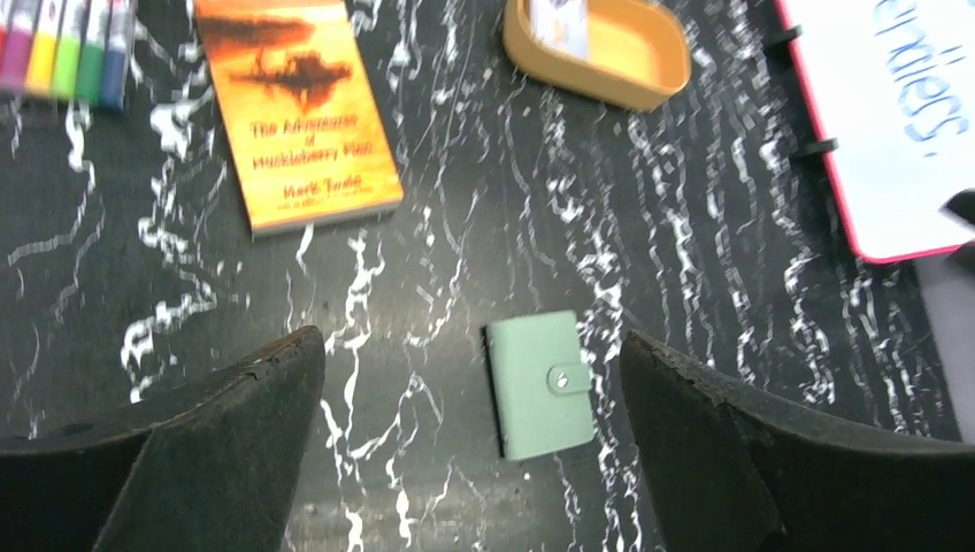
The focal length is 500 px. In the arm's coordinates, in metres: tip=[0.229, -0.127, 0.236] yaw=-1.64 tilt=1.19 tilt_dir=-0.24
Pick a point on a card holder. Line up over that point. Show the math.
Card holder: pixel (539, 370)
Where the gripper would land: (351, 387)
Gap right in the image ≈ 0.139 m
Gap up in the image ≈ 0.015 m
Image right, in the arm's axes = (cos(yaw), sin(yaw)) = (cos(-1.64), sin(-1.64)) = (-0.069, -0.998)
Image up, in the arm's axes = (-sin(yaw), cos(yaw)) = (0.998, -0.069)
Move = gap right · image right + gap up · image up = 0.139 · (-0.069, -0.998) + 0.015 · (0.998, -0.069) = (0.005, -0.140) m
Target = tip + move = (0.229, -0.127) + (0.005, -0.140) = (0.234, -0.267) m
Length of the move = √(0.005² + (-0.140)²) = 0.140 m
Lined up to begin with (within 0.02 m)? 0.140 ≥ 0.02, so no
